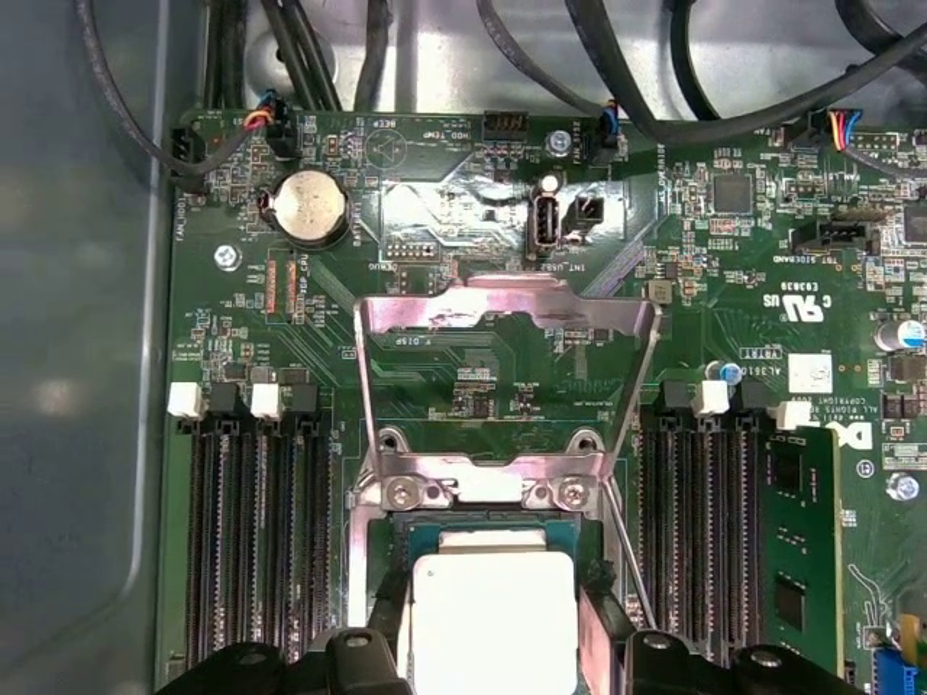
Q: Measured horizontally, which side edge of the photo is a shorter distance from the chip near (732, 187): right or left?
A: right
Q: Which side edge of the frame is the green motherboard near (710, 232) farthest from: right or left?
A: left
